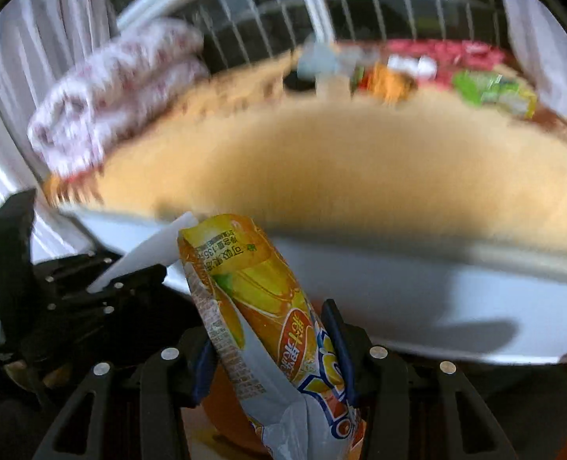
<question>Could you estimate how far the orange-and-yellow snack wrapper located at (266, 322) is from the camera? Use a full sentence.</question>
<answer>Seen from the camera, the orange-and-yellow snack wrapper located at (266, 322) lies at a depth of 0.091 m.</answer>
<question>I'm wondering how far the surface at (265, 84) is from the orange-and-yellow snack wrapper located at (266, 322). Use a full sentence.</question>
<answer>The direct distance between the orange-and-yellow snack wrapper located at (266, 322) and the surface at (265, 84) works out to 0.469 m.</answer>
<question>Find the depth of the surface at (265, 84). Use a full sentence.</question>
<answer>Looking through the camera, the surface at (265, 84) is about 0.423 m away.</answer>
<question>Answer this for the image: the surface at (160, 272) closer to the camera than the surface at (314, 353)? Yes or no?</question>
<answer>no</answer>
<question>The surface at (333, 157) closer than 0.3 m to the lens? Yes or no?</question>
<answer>yes</answer>
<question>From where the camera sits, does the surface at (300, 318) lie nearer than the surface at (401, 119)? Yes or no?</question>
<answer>yes</answer>
